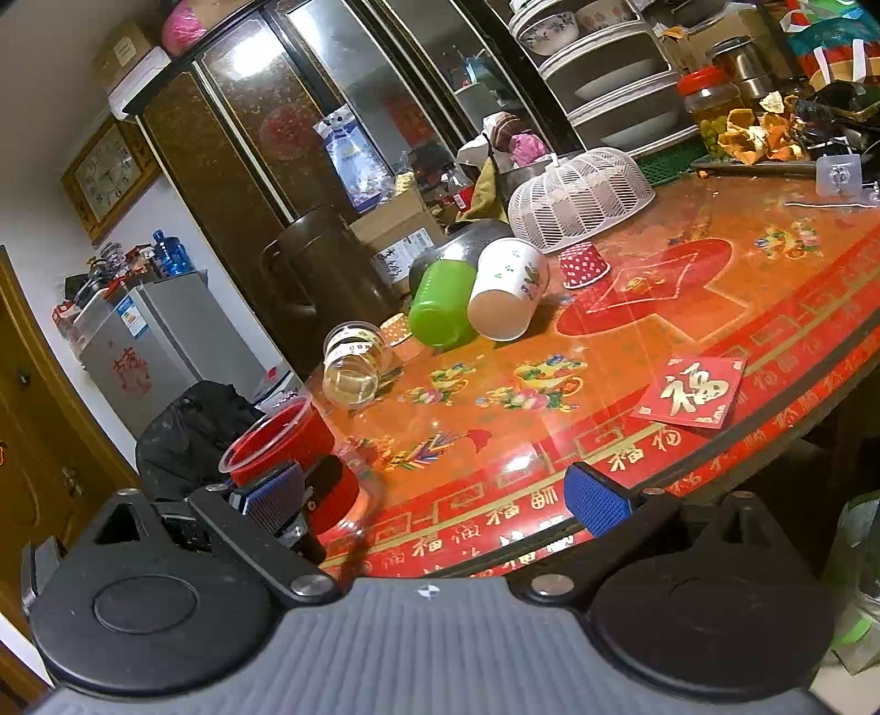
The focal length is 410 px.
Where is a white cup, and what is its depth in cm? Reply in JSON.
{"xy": [511, 284], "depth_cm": 32.2}
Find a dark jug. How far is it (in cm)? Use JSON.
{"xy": [322, 252], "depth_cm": 72.2}
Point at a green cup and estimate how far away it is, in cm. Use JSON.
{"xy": [438, 314], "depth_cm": 39.7}
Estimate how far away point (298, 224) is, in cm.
70.3
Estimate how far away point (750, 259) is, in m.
0.228
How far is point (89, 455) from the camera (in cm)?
122.7
